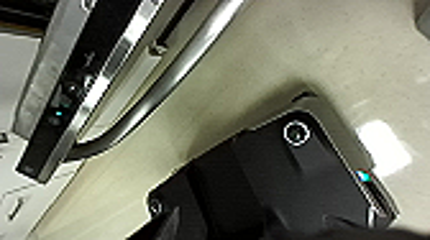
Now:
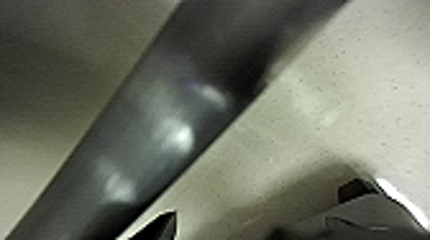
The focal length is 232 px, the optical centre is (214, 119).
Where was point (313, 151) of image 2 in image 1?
[282, 75]
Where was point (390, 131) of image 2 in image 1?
[339, 57]
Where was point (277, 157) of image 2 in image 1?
[255, 80]
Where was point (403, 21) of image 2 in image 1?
out of view
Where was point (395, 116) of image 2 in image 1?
[344, 44]
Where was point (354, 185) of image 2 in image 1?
[301, 94]
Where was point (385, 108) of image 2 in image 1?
[337, 38]
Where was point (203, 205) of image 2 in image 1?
[200, 120]
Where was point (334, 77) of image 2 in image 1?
[302, 13]
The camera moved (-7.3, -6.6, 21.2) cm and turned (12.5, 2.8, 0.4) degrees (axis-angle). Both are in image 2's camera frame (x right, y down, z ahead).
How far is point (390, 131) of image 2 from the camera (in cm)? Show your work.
Same point in image 1: (339, 57)
Lens distortion: small
Without the rotation = (339, 57) rotated by (-12.5, -2.8, -0.4) degrees = (321, 109)
Parallax in x = 321 - 390 = -69 px
Pixels from centre = 321 - 214 = 107 px
Depth = (focal length · move right - pixels from centre · move ahead) / parallax = (232 · (-7.3) - 107 · 21.2) / (-69) = (-1693.6 - 2268.4) / (-69) = -3962 / (-69) = 57.4 cm
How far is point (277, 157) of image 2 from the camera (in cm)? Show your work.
Same point in image 1: (255, 80)
Lens distortion: small
Without the rotation = (255, 80) rotated by (-12.5, -2.8, -0.4) degrees = (243, 131)
Parallax in x = 243 - 277 = -34 px
Pixels from centre = 243 - 214 = 29 px
Depth = (focal length · move right - pixels from centre · move ahead) / parallax = (232 · (-7.3) - 29 · 21.2) / (-34) = (-1693.6 - 614.8) / (-34) = -2308.4 / (-34) = 67.9 cm
